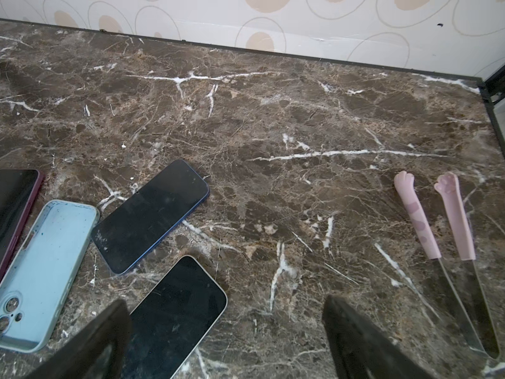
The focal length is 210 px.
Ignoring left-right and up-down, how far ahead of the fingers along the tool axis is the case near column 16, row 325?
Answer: It's 8.2 cm.
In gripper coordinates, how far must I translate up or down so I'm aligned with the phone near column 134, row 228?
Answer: Move the gripper 7.3 cm down.
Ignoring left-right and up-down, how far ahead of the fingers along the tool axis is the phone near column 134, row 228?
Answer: It's 15.4 cm.
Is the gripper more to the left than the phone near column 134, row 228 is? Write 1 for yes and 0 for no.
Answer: 0
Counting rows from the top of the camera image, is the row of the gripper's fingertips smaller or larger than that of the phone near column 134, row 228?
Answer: The row number is larger for the gripper's fingertips.
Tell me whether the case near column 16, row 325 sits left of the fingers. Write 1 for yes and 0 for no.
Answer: 1
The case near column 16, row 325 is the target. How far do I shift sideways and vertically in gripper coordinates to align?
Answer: It's 22.6 cm left and 13.9 cm down in the gripper's frame.
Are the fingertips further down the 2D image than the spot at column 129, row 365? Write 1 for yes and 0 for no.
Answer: 0.
